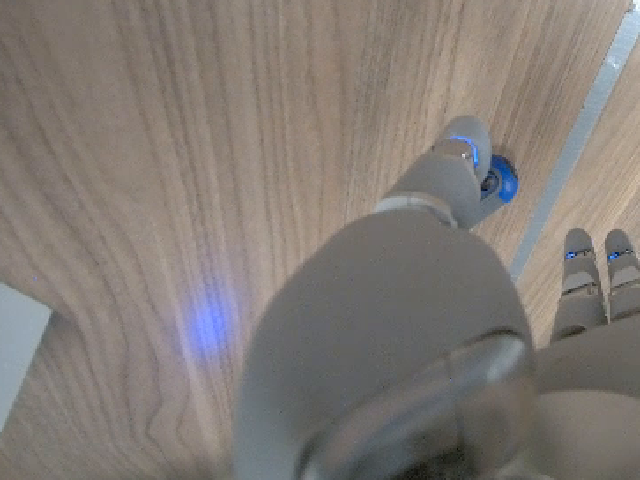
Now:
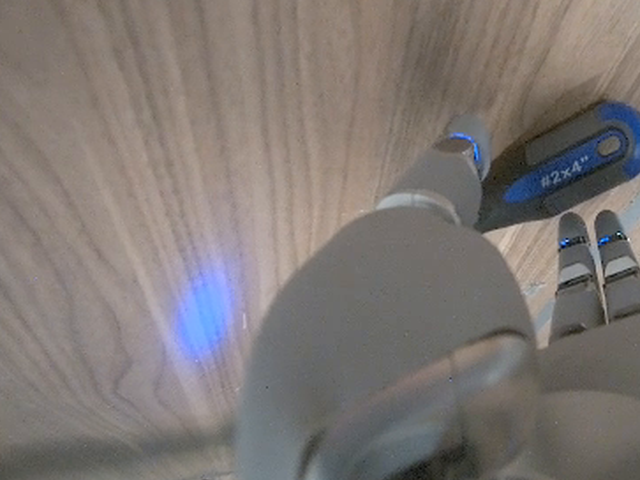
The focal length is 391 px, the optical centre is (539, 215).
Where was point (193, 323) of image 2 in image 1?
[212, 358]
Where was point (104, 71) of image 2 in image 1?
[174, 185]
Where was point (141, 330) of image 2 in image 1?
[173, 368]
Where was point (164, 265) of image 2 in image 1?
[196, 310]
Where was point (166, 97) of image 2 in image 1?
[208, 195]
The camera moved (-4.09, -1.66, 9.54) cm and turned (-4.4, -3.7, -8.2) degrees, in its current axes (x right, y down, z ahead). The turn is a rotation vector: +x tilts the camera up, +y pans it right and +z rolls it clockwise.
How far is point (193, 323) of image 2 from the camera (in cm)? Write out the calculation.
Same point in image 1: (212, 358)
Lens distortion: small, but non-square pixels can throw off triangulation
Depth by eye ≈ 22.7 cm
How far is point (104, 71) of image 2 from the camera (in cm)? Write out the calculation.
Same point in image 1: (174, 185)
Lens distortion: small, but non-square pixels can throw off triangulation
Depth by eye ≈ 12.0 cm
